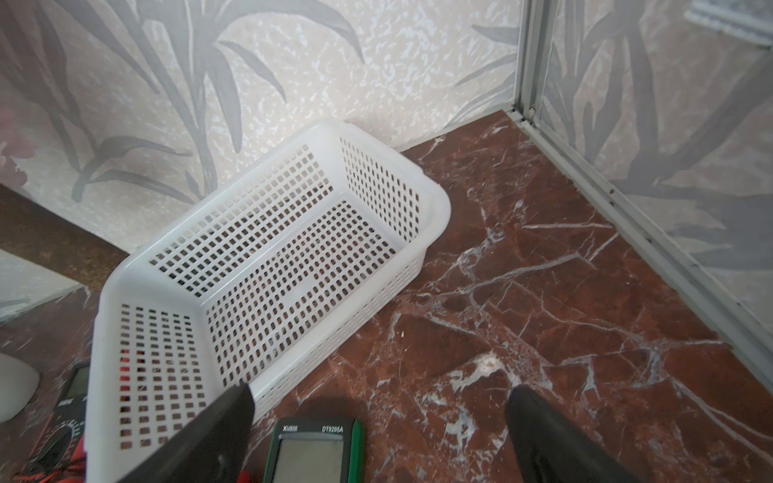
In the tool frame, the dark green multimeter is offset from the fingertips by 53 millimetres left, 169 millimetres down and 76 millimetres forward.
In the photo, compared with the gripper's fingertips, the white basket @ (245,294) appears higher.
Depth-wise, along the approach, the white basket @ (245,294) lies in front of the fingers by 249 millimetres.
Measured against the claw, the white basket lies left.
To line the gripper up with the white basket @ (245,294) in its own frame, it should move 188 millimetres left and 144 millimetres down.
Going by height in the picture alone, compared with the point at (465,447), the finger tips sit higher.
